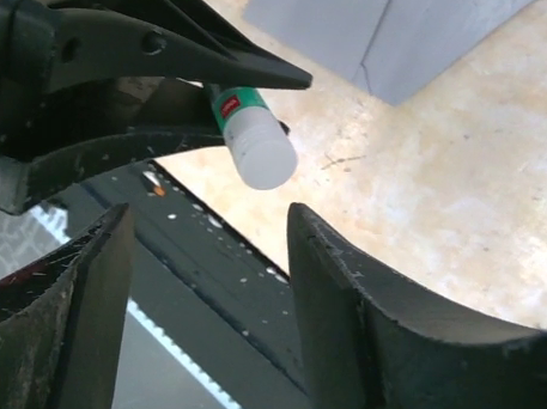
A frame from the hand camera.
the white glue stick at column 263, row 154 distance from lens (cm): 16.8
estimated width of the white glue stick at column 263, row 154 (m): 0.019
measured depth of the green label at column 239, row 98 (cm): 18.9
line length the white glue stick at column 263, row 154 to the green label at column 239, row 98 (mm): 30
